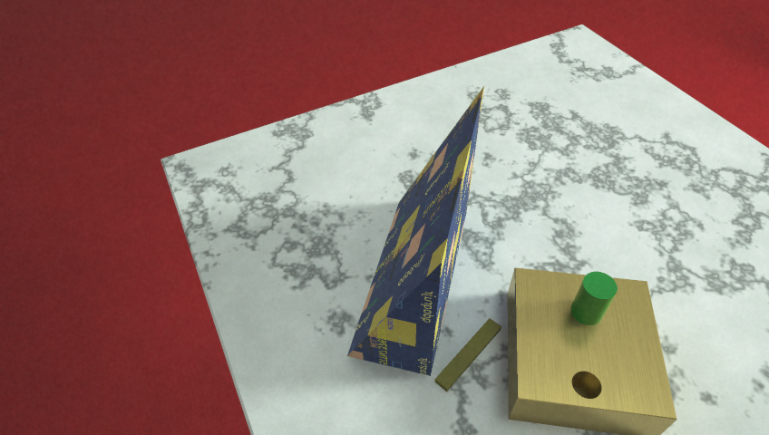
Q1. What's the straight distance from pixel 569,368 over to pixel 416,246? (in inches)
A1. around 4.9 inches

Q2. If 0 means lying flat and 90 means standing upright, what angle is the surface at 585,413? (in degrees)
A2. around 90 degrees

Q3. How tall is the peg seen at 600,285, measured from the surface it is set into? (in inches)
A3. around 1.3 inches

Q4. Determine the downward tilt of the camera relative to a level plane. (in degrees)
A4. around 49 degrees

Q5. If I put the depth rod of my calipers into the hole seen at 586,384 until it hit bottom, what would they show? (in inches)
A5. around 1.0 inches

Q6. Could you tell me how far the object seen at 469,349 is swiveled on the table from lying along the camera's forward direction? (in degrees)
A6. around 44 degrees

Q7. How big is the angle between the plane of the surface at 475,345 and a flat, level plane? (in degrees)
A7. around 1 degree

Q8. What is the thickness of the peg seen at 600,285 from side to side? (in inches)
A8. around 0.8 inches

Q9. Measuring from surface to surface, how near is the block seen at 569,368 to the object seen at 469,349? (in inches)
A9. around 0.2 inches

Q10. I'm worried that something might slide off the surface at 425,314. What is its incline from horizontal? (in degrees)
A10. around 90 degrees

